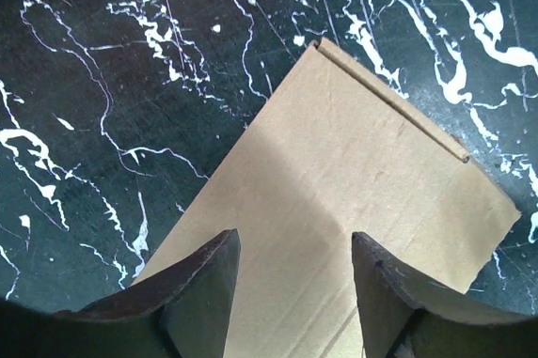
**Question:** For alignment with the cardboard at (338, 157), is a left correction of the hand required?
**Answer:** No

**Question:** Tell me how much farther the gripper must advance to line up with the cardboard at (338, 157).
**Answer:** I'd say 0.037 meters.

